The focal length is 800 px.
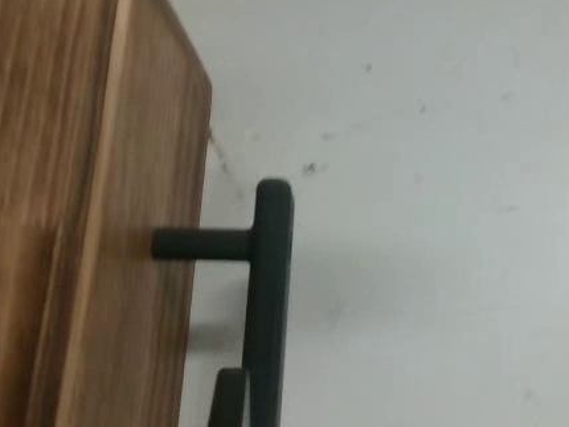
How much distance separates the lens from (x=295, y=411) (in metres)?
0.34

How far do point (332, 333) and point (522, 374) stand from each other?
8.2 cm

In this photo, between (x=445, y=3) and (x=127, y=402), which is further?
(x=445, y=3)

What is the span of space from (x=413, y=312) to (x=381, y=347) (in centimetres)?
2.1

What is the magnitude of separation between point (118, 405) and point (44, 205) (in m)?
0.08

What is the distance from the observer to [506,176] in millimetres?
367

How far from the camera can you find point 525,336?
340mm

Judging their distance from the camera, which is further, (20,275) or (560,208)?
(560,208)

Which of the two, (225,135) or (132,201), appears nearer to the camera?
(132,201)

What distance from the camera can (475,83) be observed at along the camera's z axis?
38.6 cm

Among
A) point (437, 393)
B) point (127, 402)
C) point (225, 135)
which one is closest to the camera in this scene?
point (127, 402)

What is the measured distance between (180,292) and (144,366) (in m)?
0.05

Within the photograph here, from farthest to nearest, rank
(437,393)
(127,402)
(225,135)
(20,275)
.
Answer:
(225,135), (437,393), (127,402), (20,275)

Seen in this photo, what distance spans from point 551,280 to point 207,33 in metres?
0.21

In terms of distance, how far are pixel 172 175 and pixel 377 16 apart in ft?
0.47

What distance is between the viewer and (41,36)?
0.906ft

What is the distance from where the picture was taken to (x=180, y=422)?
35.2cm

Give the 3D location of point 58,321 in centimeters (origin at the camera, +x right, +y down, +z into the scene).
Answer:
(-6.9, 3.3, 24.5)

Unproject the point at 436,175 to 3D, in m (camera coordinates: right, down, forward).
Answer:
(0.070, -0.018, 0.373)

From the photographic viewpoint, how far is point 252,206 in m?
0.38

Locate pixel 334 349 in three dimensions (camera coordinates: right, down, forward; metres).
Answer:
(0.022, 0.061, 0.352)

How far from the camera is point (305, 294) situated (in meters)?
0.36

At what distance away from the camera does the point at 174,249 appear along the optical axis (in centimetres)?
31.3
